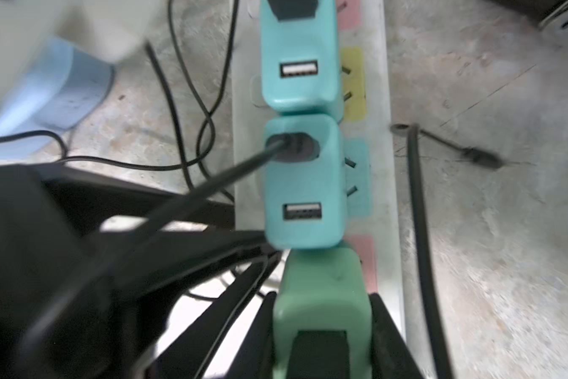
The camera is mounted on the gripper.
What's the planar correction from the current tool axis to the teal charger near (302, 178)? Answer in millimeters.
To line the gripper up with the teal charger near (302, 178) in its own frame, it should move 6 mm left and 39 mm up.
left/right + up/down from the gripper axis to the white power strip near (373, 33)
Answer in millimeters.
It's 26 mm right and 72 mm up in the gripper's frame.
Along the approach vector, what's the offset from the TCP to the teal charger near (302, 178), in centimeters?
1.5 cm from the fingertips.
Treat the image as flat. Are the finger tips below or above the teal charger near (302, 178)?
In the image, the finger tips are below the teal charger near (302, 178).
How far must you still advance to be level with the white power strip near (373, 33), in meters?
The white power strip near (373, 33): 0.085 m.
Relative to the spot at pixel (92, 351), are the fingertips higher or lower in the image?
In the image, the fingertips appear higher than the spot at pixel (92, 351).
